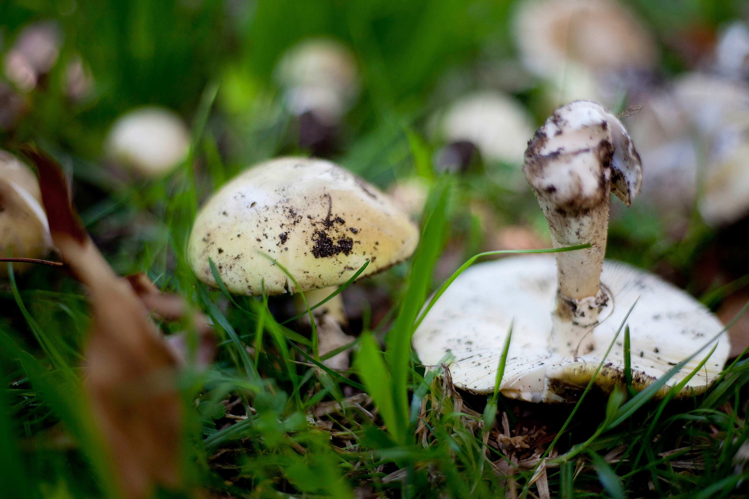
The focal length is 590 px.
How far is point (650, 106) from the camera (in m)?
0.318
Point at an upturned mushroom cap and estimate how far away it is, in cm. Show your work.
Position in the image: (532, 322)
Opposite edges: (419, 327), (727, 338)
Size in the image = sqrt((727 - 419)^2 + (338 - 327)^2) = 308 px
Physical size: about 9.7 cm
Depth = focal length * physical size / size in the image = 590 * 9.7 / 308 = 18.6 cm
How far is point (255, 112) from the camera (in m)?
0.341
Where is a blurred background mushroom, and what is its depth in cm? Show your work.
Position in the image: (319, 90)
Opposite edges: (318, 39), (319, 155)
Size in the image = sqrt((319 - 318)^2 + (155 - 39)^2) = 116 px
Physical size: about 7.2 cm
Depth = focal length * physical size / size in the image = 590 * 7.2 / 116 = 36.6 cm
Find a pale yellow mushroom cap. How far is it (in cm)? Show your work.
Position in the image: (297, 229)
Opposite edges: (192, 236), (410, 222)
Size in the image = sqrt((410 - 192)^2 + (236 - 222)^2) = 218 px
Physical size: about 6.3 cm
Depth = focal length * physical size / size in the image = 590 * 6.3 / 218 = 17.1 cm
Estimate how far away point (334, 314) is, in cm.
20.0
